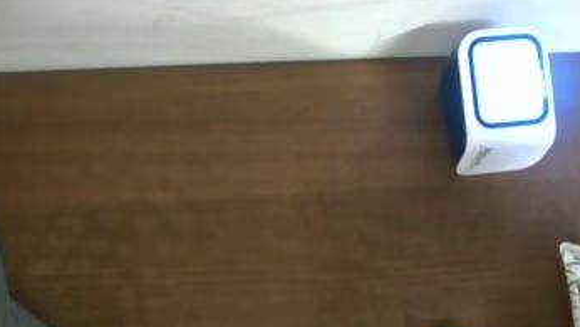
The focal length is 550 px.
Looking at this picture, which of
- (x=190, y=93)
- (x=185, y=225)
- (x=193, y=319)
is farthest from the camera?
(x=190, y=93)

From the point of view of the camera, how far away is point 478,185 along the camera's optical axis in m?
0.559

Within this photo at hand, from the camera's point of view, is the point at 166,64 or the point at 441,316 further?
the point at 166,64

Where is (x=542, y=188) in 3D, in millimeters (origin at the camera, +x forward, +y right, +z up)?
(563, 262, -26)

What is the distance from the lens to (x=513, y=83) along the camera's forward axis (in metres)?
0.519

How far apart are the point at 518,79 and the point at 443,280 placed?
0.204 metres

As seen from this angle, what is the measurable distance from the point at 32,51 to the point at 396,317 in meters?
0.445

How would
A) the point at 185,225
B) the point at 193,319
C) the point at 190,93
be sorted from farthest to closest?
the point at 190,93
the point at 185,225
the point at 193,319

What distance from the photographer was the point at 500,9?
1.807 feet

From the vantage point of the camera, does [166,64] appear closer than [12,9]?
No

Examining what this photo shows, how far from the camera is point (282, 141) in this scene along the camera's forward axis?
1.859ft

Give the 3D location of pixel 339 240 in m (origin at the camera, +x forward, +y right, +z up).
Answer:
(0.528, 0.048, -0.075)

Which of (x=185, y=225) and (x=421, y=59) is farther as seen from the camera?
(x=421, y=59)

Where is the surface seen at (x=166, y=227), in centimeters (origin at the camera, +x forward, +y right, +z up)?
(52.4, -11.9, -6.2)

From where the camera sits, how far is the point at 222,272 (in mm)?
509

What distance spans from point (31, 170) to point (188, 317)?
8.56 inches

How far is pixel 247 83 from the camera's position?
59.1 cm

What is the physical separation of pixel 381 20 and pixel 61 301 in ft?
1.338

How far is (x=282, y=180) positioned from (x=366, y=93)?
137mm

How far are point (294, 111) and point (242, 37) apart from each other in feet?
0.303

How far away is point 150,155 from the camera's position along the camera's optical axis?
1.812 feet

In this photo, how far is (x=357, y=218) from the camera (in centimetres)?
53.8

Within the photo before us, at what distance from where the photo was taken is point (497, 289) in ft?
1.698
